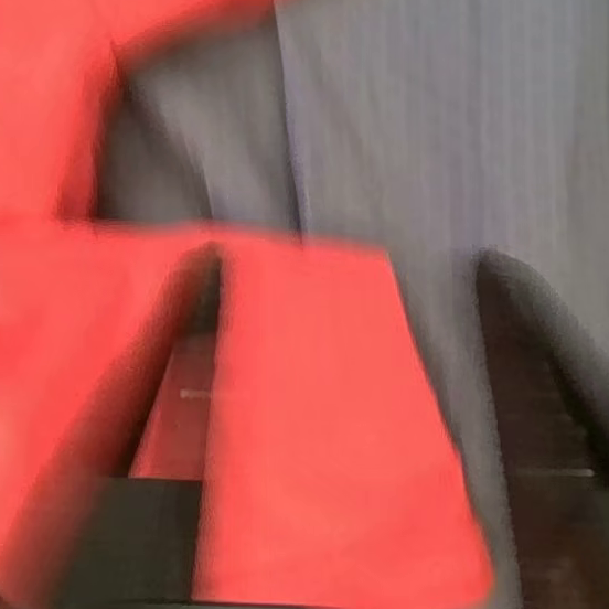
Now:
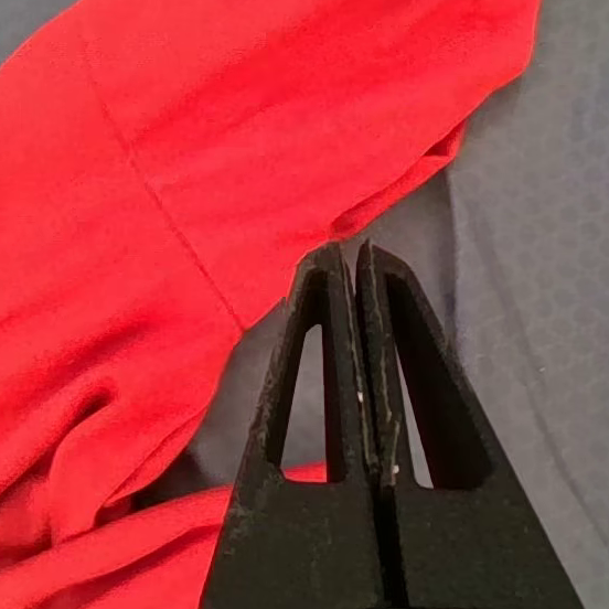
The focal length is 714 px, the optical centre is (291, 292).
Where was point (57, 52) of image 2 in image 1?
out of view
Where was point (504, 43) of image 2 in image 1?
out of view
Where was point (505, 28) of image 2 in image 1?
out of view
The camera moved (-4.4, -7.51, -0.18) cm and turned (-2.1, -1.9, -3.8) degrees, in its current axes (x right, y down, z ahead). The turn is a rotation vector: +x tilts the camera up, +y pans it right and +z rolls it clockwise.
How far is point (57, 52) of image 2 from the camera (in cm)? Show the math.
In image 1: out of view, so can't triangulate
Depth by eye ≈ 20.7 cm
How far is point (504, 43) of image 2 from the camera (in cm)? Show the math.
In image 1: out of view, so can't triangulate
Depth by eye ≈ 21.3 cm
